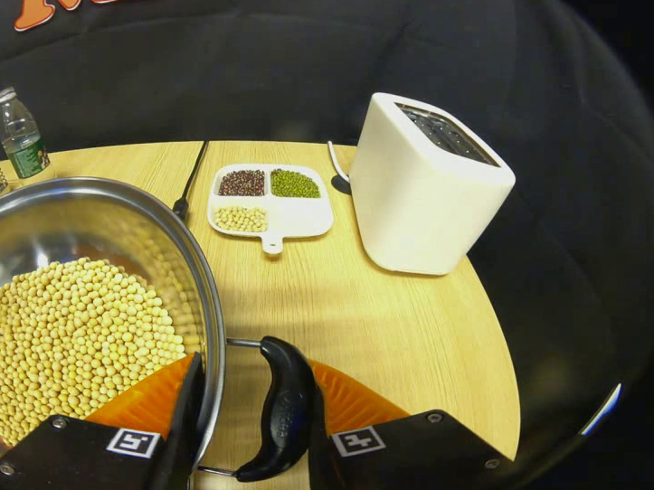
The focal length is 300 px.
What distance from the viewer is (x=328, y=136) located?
676mm

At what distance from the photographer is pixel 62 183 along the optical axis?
14.4cm

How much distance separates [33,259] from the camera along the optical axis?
15.0cm

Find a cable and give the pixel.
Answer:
[191,178]

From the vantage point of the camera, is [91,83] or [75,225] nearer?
[75,225]

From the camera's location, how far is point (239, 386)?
0.707 feet

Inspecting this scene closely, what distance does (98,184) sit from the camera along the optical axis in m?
0.152

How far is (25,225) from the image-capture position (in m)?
0.137

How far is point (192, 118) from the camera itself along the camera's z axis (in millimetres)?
552

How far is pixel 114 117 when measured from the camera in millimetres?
482

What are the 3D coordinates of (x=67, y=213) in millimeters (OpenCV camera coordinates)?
(-195, -27, 154)

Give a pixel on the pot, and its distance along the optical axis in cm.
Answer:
(60, 219), 15.4 cm

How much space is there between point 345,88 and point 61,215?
2.035 ft

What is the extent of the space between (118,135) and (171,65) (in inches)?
9.91

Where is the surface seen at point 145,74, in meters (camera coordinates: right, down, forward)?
(-0.356, -0.424, 0.425)

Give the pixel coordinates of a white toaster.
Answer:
(431, 183)

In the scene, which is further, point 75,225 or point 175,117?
point 175,117

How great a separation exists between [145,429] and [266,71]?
0.658 meters

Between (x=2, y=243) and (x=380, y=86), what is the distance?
0.740 metres

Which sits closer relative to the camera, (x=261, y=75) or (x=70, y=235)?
(x=70, y=235)
